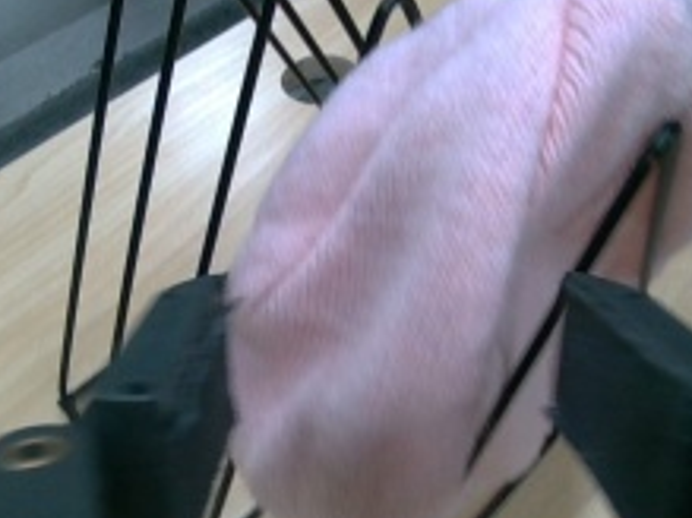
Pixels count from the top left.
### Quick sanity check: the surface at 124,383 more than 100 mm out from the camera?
No

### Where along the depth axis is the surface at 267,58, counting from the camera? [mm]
Around 438 mm

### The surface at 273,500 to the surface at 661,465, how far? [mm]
Around 96 mm

